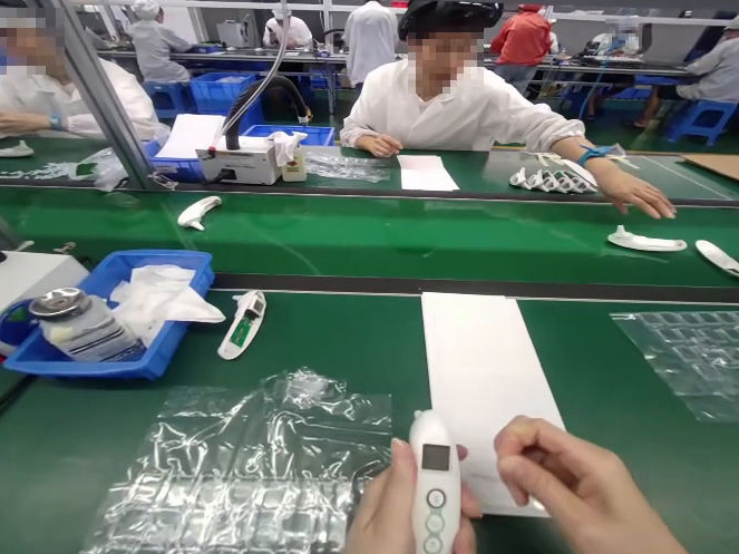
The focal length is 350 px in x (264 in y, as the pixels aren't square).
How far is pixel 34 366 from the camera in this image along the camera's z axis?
0.378 metres

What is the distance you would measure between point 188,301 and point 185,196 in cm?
50.4

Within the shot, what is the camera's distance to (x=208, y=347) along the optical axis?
0.438 m

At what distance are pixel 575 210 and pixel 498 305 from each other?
50.0 centimetres

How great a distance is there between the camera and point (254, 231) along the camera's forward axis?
936 millimetres

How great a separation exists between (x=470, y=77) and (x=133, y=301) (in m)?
0.988

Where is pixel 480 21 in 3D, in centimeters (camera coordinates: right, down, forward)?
(22.3, -67.5, 57.4)

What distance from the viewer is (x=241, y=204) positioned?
854 mm

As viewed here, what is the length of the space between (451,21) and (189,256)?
0.753m

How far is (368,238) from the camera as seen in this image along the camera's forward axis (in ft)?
3.379

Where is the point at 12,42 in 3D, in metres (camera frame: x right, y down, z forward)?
(-0.838, -0.722, 0.684)

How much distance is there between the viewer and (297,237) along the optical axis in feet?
3.195

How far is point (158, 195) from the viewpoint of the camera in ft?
2.584

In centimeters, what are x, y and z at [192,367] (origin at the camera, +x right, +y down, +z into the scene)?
(-20.1, 13.1, 42.9)

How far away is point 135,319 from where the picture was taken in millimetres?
451

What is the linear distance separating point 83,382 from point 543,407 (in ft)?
1.614

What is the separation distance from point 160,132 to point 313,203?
0.475 meters

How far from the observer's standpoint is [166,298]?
45.8cm
